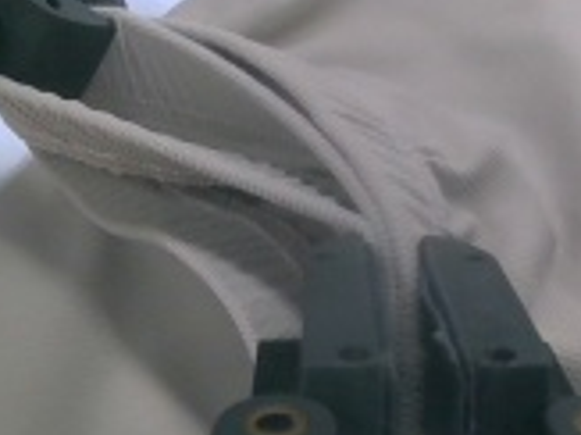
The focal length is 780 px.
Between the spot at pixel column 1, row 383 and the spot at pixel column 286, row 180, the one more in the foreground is the spot at pixel column 286, row 180.
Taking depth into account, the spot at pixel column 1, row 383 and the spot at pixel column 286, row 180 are 3 inches apart.
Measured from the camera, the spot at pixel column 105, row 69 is 6 inches away.
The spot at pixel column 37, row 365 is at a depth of 7 inches.
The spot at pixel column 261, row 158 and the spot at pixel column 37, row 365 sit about 3 inches from each other.
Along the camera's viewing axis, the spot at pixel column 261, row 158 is 6 inches out.
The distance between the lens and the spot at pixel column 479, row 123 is 8 inches.
